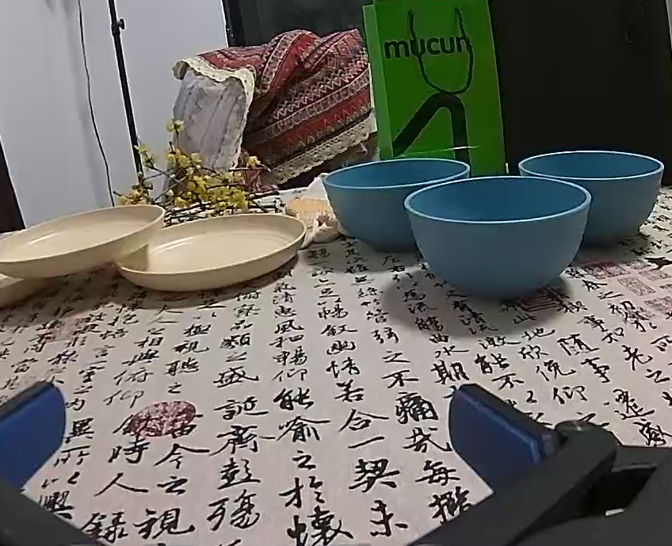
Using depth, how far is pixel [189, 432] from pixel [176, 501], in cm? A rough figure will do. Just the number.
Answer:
6
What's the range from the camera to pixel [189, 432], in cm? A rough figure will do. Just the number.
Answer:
32
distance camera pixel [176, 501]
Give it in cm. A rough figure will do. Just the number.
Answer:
26
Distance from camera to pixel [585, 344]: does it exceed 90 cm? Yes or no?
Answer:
No.
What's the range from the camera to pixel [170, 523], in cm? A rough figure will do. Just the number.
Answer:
25
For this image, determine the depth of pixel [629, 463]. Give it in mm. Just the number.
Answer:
81
